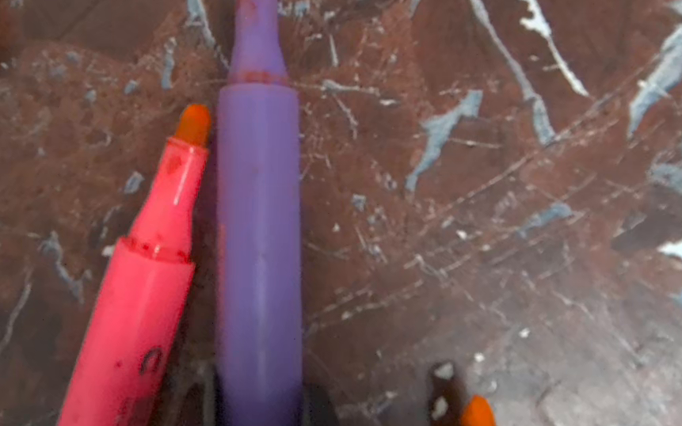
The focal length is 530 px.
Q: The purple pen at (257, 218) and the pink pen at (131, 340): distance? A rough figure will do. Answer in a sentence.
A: As the crow flies, the purple pen at (257, 218) to the pink pen at (131, 340) is 0.03 meters.
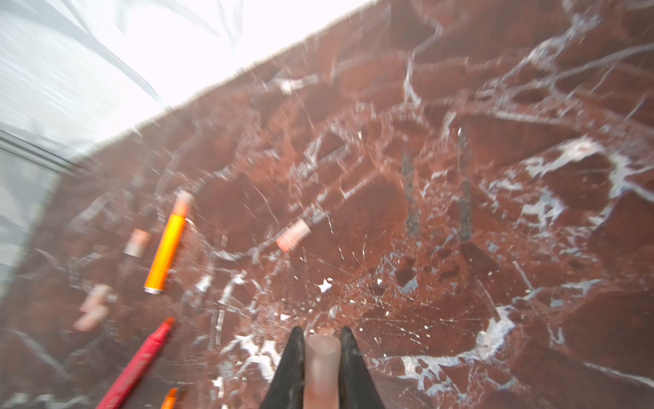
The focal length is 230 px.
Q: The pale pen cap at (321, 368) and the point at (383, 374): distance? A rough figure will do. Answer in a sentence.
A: As the crow flies, the pale pen cap at (321, 368) to the point at (383, 374) is 0.14 meters.
